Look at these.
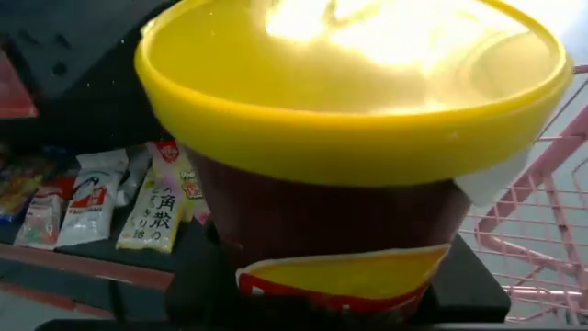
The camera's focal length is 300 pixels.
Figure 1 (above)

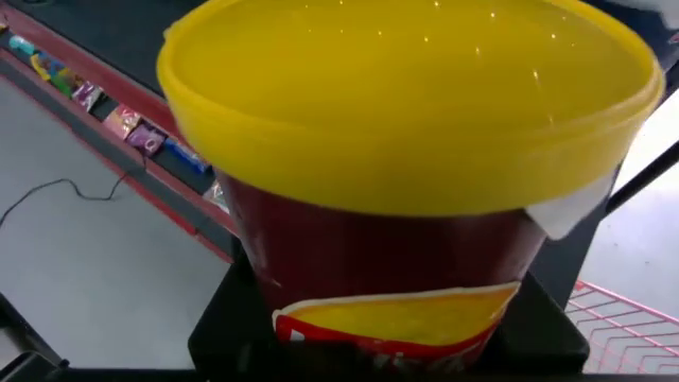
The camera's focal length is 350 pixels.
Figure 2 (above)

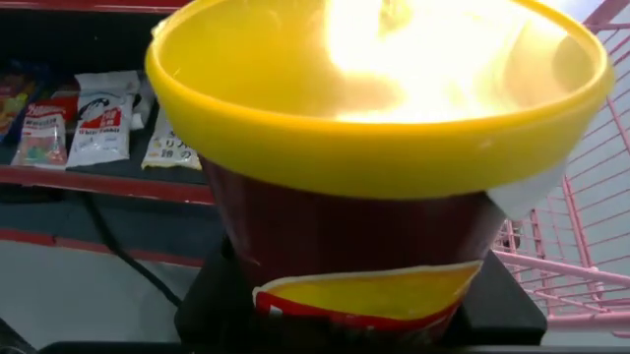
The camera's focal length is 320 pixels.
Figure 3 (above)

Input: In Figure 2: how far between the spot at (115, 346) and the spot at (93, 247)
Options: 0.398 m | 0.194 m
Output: 0.398 m
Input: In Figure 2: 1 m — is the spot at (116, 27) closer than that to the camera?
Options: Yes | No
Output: Yes
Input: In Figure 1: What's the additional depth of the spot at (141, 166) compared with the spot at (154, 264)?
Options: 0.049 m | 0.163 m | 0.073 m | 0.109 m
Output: 0.163 m
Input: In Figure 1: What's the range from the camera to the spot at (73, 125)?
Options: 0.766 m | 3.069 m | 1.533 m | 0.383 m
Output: 0.766 m
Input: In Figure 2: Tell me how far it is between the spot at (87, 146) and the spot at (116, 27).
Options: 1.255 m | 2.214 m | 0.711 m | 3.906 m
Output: 1.255 m
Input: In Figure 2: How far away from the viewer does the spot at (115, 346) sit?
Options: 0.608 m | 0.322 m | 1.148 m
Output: 1.148 m
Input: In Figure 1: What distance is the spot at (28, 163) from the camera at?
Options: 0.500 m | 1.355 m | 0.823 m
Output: 0.823 m
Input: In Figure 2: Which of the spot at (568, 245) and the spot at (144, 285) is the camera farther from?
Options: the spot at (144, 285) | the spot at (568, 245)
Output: the spot at (144, 285)
